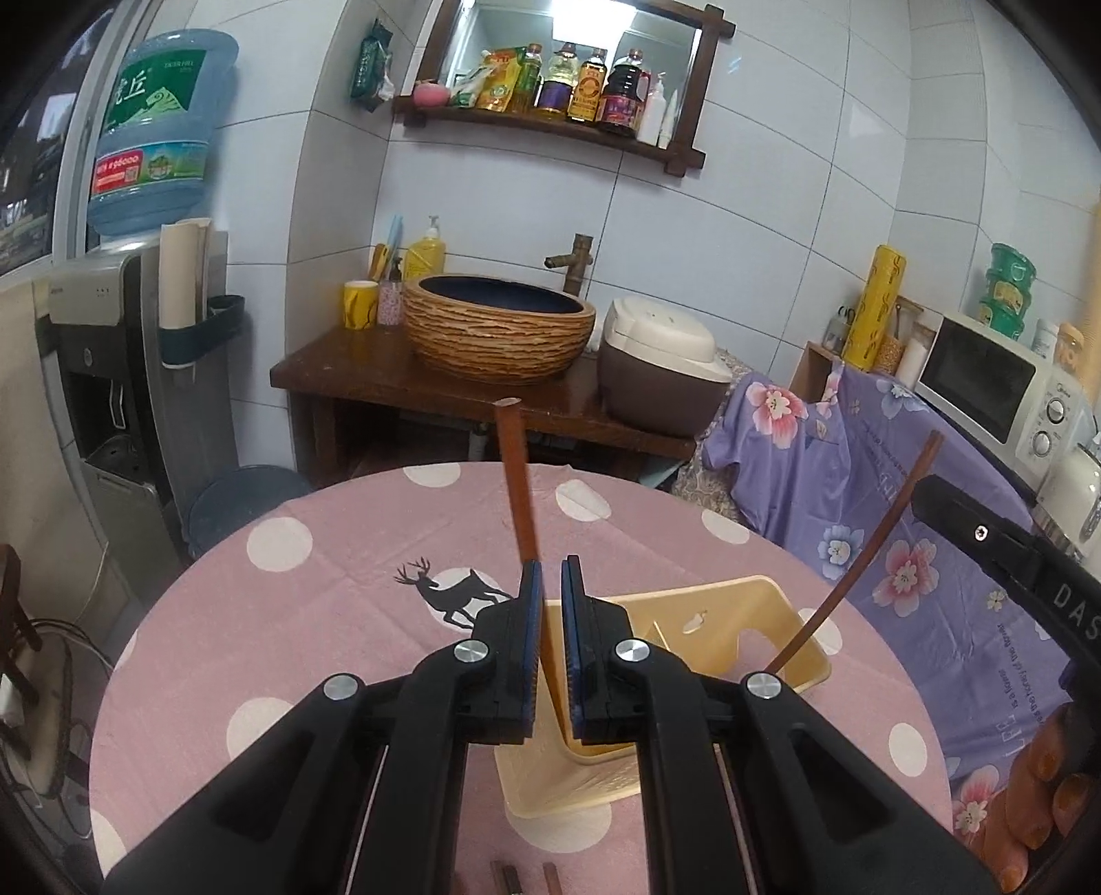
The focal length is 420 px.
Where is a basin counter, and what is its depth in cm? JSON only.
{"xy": [459, 388], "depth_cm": 69.8}
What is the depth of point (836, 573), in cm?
75.8
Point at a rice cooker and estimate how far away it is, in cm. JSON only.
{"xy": [661, 365], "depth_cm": 62.4}
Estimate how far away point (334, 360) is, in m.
0.71
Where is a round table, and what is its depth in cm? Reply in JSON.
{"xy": [290, 620], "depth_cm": 27.1}
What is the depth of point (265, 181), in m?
0.50
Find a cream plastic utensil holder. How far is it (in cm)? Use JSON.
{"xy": [689, 620], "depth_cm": 20.0}
